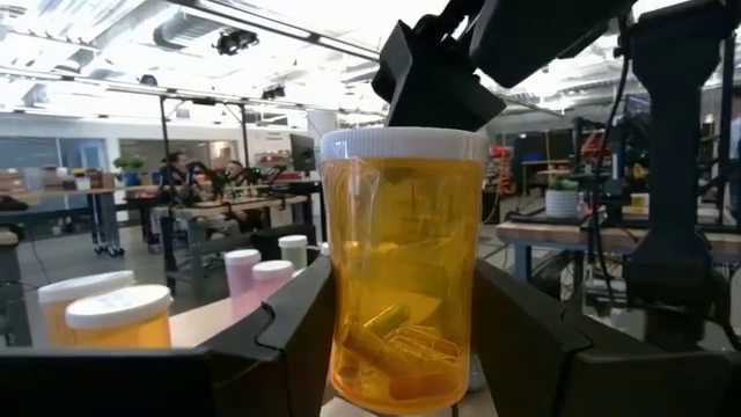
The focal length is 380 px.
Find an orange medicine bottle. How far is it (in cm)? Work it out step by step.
Pixel: (401, 266)
Opposite edges: (334, 270), (474, 270)
Span in pixels = 474 − 334 = 140 px
Physical span ≈ 3.6 cm
Depth = focal length × physical span ÷ span in pixels = 380 × 3.6 ÷ 140 = 9.8 cm
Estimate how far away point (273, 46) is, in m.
4.708
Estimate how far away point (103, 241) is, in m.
4.149
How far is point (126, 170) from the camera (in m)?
4.261
